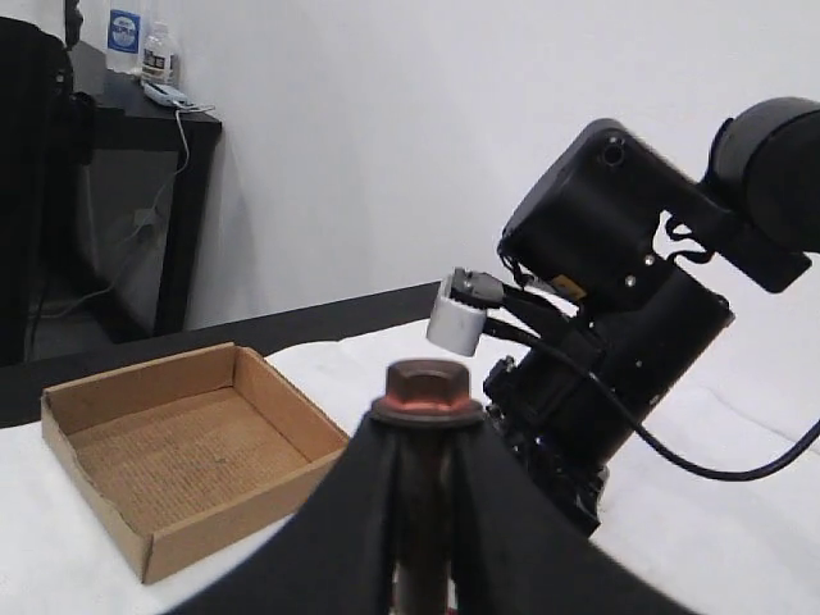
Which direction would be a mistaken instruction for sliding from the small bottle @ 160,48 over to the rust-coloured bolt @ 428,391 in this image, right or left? Left.
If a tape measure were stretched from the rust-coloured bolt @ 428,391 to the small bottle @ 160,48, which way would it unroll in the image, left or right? Left.
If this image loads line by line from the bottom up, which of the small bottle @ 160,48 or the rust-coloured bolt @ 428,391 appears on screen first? The rust-coloured bolt.
